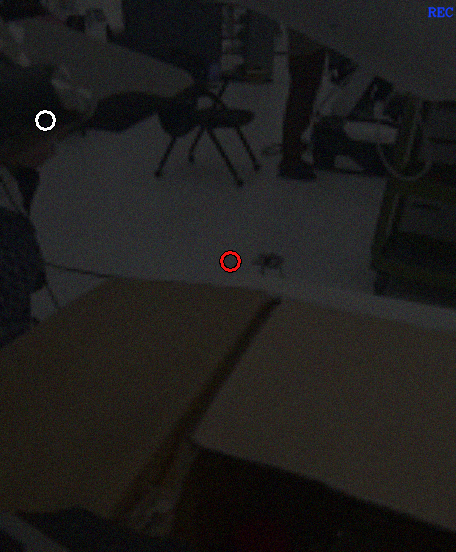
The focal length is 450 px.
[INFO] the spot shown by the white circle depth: 0.084 m
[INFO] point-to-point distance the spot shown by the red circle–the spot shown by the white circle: 2.014 m
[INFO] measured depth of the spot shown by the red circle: 2.097 m
